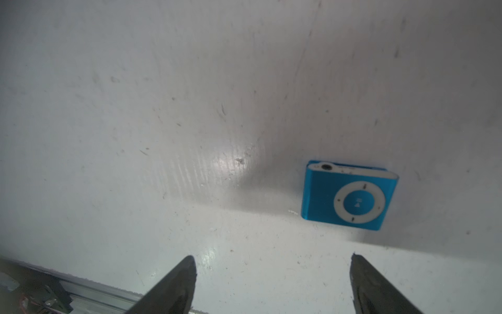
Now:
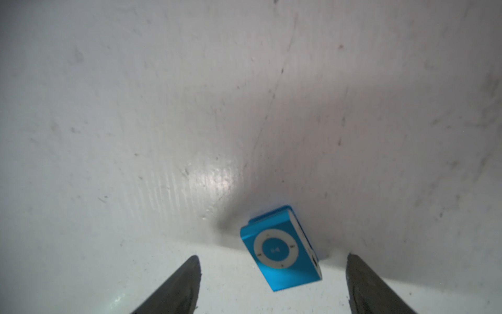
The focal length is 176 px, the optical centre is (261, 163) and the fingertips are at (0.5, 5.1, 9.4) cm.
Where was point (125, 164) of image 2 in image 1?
[163, 110]
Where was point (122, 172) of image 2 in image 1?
[161, 120]
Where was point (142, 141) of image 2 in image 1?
[178, 83]
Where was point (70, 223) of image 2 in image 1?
[119, 178]
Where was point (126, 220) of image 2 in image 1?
[168, 171]
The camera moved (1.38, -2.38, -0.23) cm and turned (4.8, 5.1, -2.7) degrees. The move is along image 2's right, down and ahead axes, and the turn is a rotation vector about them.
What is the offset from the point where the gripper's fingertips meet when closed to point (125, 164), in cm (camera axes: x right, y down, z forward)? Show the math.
Same point in image 1: (163, 110)
Lens distortion: small, but non-square pixels can throw off triangulation
Depth ≈ 10.2 cm
Right of the camera = (x - centre x) · depth / focal length = (125 - 261) · 10.2 / 176 = -7.9 cm
Down from the camera = (y - centre y) · depth / focal length = (164 - 163) · 10.2 / 176 = 0.1 cm
From the fingertips = (right, down, depth) - fingertips = (-7.9, 0.1, 10.2) - (0.5, 5.1, 9.4) = (-8.4, -5.0, 0.8) cm
Would the fingertips close on that exact spot? no
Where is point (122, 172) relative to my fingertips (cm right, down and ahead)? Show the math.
Same point in image 1: (161, 120)
Lens distortion: small
Corrected for the turn = (161, 120) rotated by (-4.8, -5.1, 2.7) degrees = (143, 128)
Disparity in y = 128 - 172 = -44 px
Pixels from centre = 128 - 163 = -35 px
Depth = (focal length · move down - pixels from centre · move ahead) / disparity = (176 · (-2.38) - (-35) · (-0.23)) / (-44) = (-418.88 - 8.05) / (-44) = -426.93 / (-44) = 9.7 cm
Right of the camera = (x - centre x) · depth / focal length = (122 - 261) · 9.7 / 176 = -7.7 cm
Down from the camera = (y - centre y) · depth / focal length = (172 - 163) · 9.7 / 176 = 0.5 cm
From the fingertips = (right, down, depth) - fingertips = (-7.7, 0.5, 9.7) - (0.5, 5.1, 9.4) = (-8.2, -4.6, 0.3) cm
Would the fingertips close on that exact spot? no
